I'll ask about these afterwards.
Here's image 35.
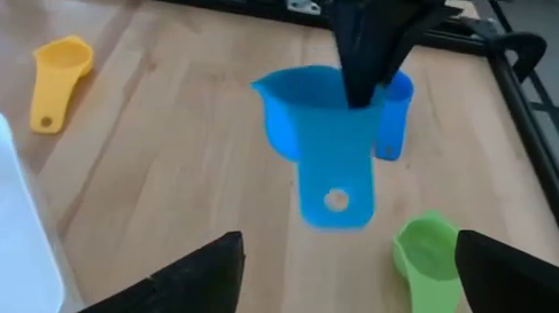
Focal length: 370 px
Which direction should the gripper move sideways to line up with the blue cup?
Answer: right
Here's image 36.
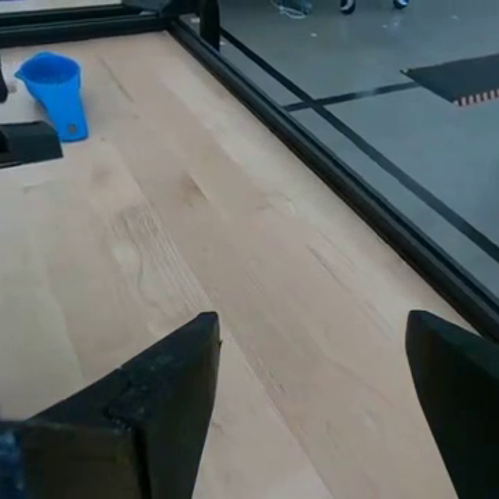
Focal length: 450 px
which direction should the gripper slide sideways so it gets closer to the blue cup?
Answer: left
